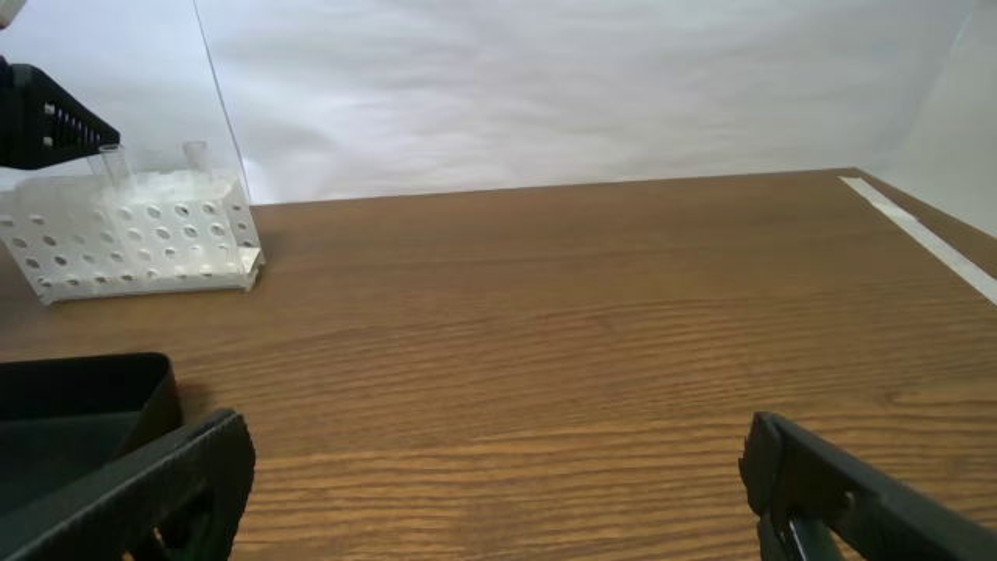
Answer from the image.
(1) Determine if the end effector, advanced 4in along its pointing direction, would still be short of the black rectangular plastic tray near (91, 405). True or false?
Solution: true
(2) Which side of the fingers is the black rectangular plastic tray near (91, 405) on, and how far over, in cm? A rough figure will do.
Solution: left 27cm
